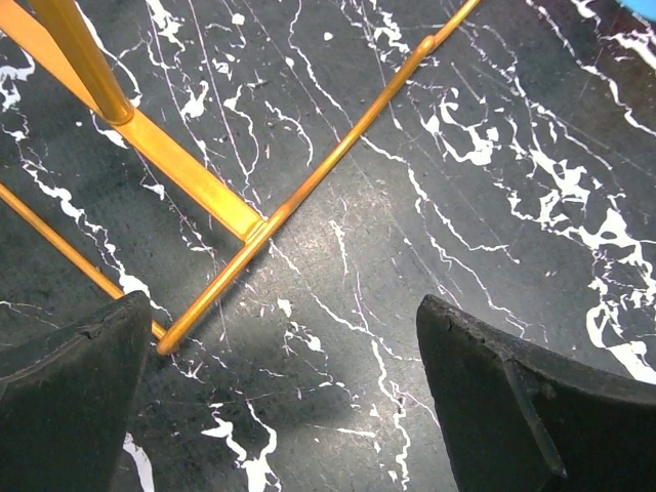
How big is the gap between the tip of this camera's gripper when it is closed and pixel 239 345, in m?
0.065

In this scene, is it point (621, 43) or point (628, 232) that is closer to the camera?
point (628, 232)

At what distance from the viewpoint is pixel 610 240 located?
0.815ft

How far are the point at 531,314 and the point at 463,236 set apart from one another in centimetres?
5.2

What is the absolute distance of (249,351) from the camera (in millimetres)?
202

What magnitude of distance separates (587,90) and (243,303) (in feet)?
0.748

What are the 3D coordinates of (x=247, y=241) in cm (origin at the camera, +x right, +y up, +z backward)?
(-3.0, 0.2, -16.3)

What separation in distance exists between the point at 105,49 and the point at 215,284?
0.147m

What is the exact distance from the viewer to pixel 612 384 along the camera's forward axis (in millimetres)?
78

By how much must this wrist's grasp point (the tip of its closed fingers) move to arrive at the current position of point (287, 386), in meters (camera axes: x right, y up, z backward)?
(-0.004, -0.046, -0.054)

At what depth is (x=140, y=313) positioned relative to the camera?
13.4cm

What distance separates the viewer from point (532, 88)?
258mm

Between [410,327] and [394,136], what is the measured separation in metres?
0.098

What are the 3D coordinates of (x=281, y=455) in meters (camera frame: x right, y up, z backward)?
(-0.021, -0.094, -0.196)

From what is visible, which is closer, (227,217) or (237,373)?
(227,217)

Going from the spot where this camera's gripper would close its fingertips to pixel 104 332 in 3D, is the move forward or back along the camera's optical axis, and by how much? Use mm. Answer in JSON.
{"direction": "back", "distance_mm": 42}

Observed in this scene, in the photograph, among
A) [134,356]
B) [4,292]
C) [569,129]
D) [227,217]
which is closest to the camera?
[134,356]

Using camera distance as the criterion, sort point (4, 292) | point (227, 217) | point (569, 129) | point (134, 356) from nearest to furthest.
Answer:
point (134, 356) < point (227, 217) < point (4, 292) < point (569, 129)

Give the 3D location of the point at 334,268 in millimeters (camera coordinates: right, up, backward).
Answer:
(3, -11, -217)

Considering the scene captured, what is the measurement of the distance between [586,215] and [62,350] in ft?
0.836

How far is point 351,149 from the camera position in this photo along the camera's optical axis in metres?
0.231

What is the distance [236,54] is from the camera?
0.749 ft

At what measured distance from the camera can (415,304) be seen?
0.221 metres

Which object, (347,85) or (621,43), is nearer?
(347,85)

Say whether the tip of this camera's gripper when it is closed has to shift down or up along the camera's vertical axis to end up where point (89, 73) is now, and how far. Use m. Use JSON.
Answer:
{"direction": "up", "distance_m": 0.074}

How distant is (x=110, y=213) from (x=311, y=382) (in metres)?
0.123

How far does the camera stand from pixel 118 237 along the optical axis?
0.200 m
